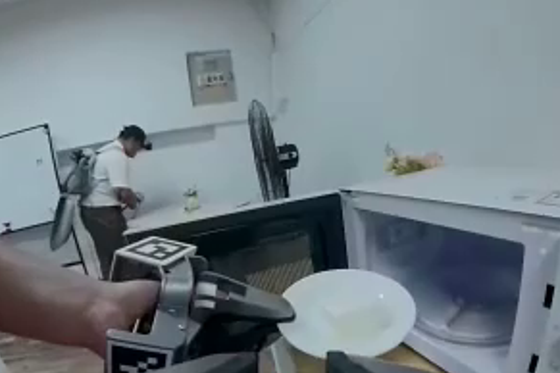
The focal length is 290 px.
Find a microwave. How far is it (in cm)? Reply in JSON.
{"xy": [535, 279], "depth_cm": 21.6}
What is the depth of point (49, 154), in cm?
193.8
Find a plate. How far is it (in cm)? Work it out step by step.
Location: (360, 314)
Opposite edges: (296, 315), (414, 311)
Apparent size = √((414 − 296)² + (315 − 311)²) = 118 px
Actual size ≈ 12.1 cm
Depth = focal length × actual size / apparent size = 290 × 12.1 / 118 = 29.7 cm
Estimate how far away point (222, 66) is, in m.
2.523
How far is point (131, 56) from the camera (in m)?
2.213
